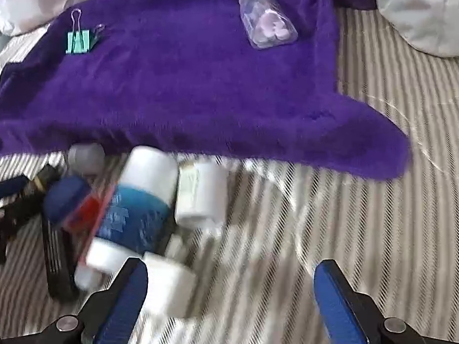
Prompt: To set a sponge in the same half of the image as the teal clip, should the robot put it in the left or right half?
Response: left

Prompt: Which way should the camera pan to push the teal clip further from the centre of the view, right or left?
Response: right

